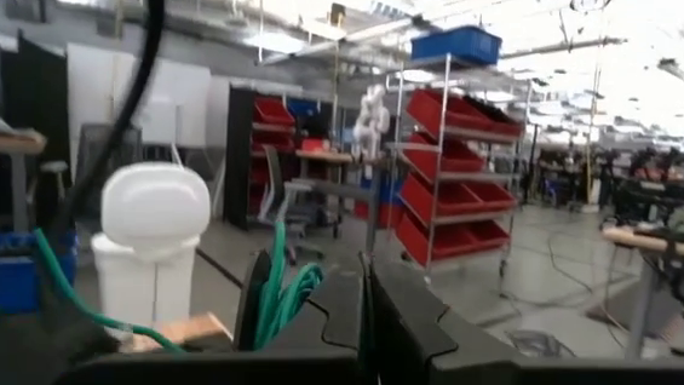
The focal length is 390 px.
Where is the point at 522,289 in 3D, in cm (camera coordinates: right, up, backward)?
(148.8, -80.9, -325.1)

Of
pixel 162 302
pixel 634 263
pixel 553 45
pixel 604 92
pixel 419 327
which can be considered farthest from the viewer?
pixel 604 92

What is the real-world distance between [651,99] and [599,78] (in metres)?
0.679

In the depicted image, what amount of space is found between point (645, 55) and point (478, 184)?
3.191 meters

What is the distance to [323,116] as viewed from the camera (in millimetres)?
4844

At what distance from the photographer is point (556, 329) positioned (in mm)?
2530

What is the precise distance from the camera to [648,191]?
2.174 meters

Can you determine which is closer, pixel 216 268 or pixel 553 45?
pixel 216 268

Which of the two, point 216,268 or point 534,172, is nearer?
point 216,268

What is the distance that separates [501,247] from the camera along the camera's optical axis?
11.216 ft

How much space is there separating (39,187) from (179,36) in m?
3.091

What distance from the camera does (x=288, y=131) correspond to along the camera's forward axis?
459.6cm

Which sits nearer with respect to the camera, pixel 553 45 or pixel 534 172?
pixel 553 45

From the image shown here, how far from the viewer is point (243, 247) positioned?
372.9 cm

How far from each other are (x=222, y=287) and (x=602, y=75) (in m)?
5.305

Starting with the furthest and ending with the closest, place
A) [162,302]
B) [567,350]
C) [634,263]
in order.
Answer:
[634,263], [567,350], [162,302]

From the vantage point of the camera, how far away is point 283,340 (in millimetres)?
60

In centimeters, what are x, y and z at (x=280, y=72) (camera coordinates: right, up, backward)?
(-89.7, 173.0, -564.9)

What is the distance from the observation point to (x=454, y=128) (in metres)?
2.844

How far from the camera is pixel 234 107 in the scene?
4614 mm

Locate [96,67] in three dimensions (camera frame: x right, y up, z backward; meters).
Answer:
(-2.391, 1.216, -3.719)

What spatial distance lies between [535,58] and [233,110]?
3.810 meters

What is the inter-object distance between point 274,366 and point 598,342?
117.43 inches
